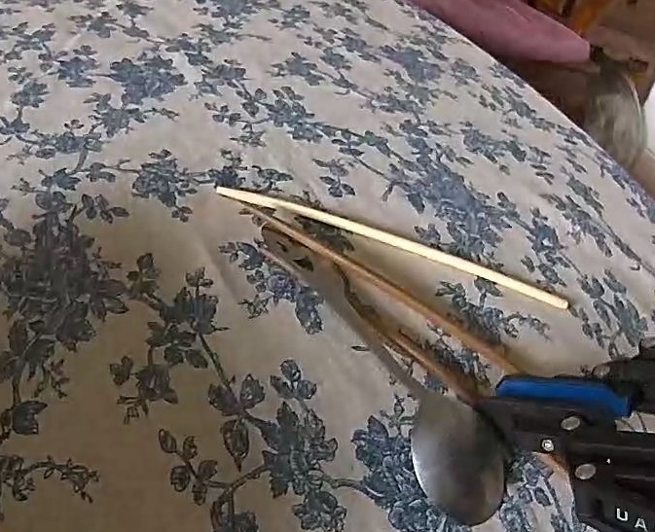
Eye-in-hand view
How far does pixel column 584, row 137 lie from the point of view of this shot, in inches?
19.6
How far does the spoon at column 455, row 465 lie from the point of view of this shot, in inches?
8.5
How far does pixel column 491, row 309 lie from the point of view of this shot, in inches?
11.6
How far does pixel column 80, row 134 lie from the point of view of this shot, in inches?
12.5
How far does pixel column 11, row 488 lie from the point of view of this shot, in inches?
6.7
